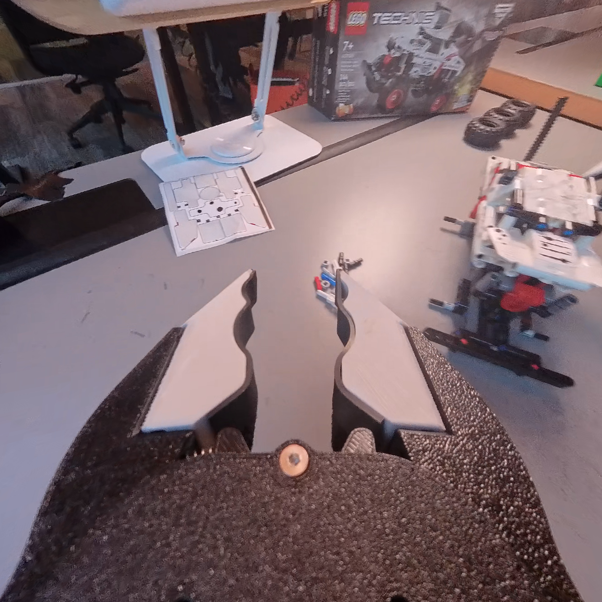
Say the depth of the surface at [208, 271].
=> It's 9.8 in away.
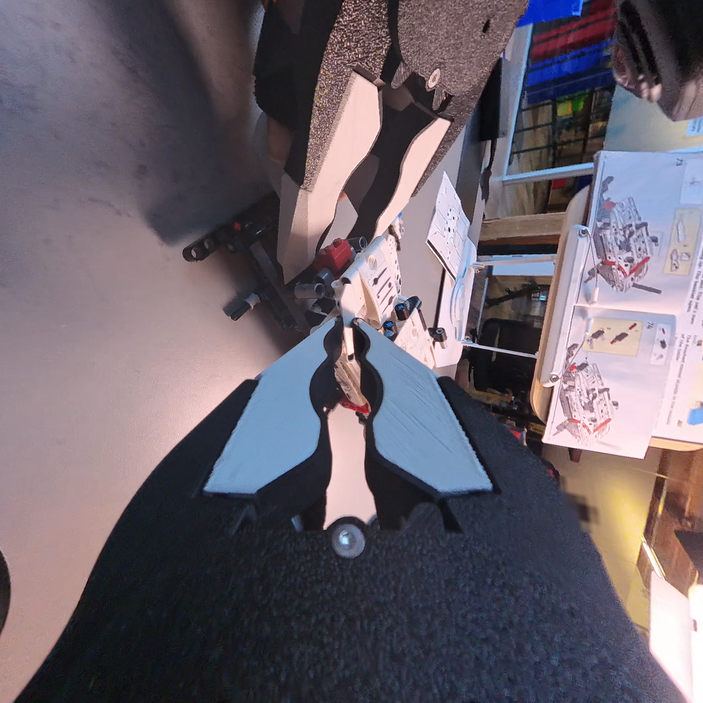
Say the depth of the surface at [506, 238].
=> It's 92.2 in away.
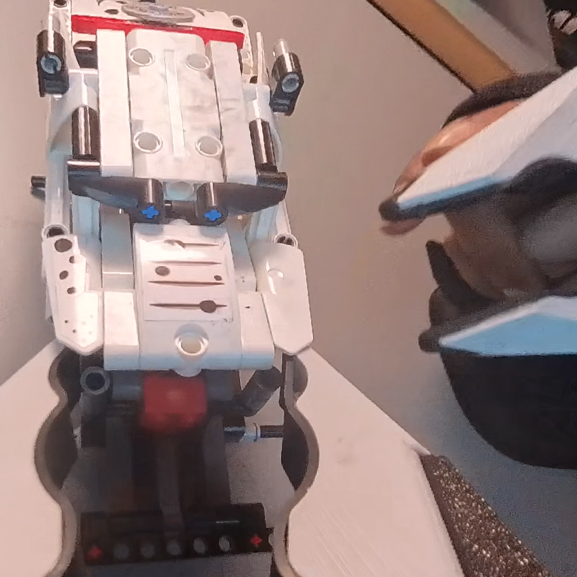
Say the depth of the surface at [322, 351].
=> It's 10.6 in away.
